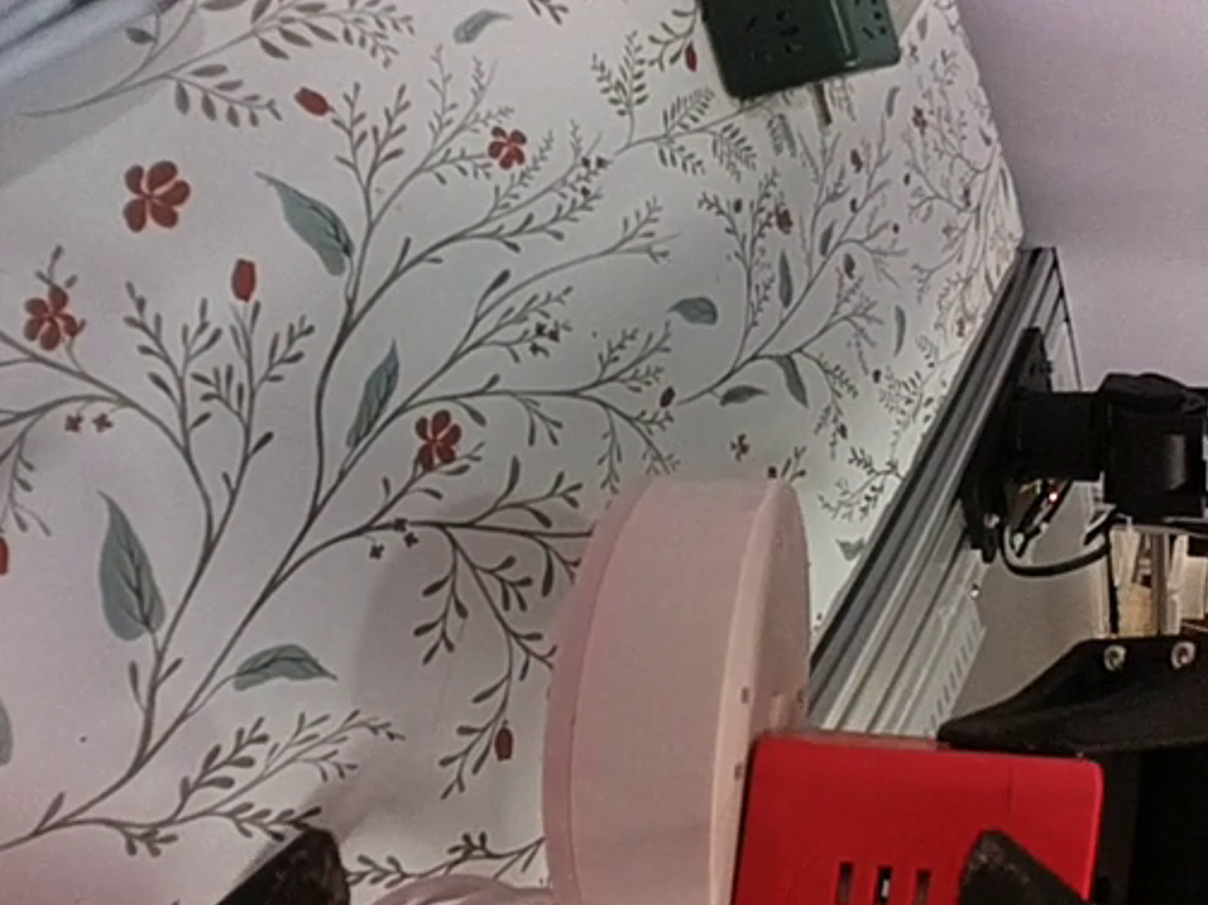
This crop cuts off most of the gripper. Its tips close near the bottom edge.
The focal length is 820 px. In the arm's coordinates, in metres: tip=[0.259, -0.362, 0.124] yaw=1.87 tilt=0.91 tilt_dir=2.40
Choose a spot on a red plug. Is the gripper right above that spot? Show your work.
Red plug: pixel (863, 824)
Going straight down, the gripper lands at: (262, 674)
Offset right in the image ~ 0.043 m
Offset up in the image ~ -0.006 m
Image right, in the arm's axes = (cos(yaw), sin(yaw)) = (cos(1.87), sin(1.87)) = (-0.295, 0.956)
Image up, in the arm's axes = (-sin(yaw), cos(yaw)) = (-0.956, -0.295)
Move = offset right * image right + offset up * image up = 0.043 * (-0.295, 0.956) + (-0.006) * (-0.956, -0.295) = (-0.007, 0.043) m
Target = tip + move = (0.259, -0.362) + (-0.007, 0.043) = (0.252, -0.319) m
Length of the move = sqrt((-0.007)**2 + 0.043**2) = 0.044 m
Lined up (within 0.02 m)? 0.044 >= 0.02, so no
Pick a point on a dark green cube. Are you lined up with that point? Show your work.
Dark green cube: pixel (793, 8)
Going straight down, the gripper lands at: (262, 674)
Offset right in the image ~ 0.165 m
Offset up in the image ~ 0.214 m
Image right, in the arm's axes = (cos(yaw), sin(yaw)) = (cos(1.87), sin(1.87)) = (-0.295, 0.956)
Image up, in the arm's axes = (-sin(yaw), cos(yaw)) = (-0.956, -0.295)
Move = offset right * image right + offset up * image up = 0.165 * (-0.295, 0.956) + 0.214 * (-0.956, -0.295) = (-0.253, 0.095) m
Target = tip + move = (0.259, -0.362) + (-0.253, 0.095) = (0.006, -0.267) m
Length of the move = sqrt((-0.253)**2 + 0.095**2) = 0.270 m
Lined up (within 0.02 m)? 0.270 >= 0.02, so no
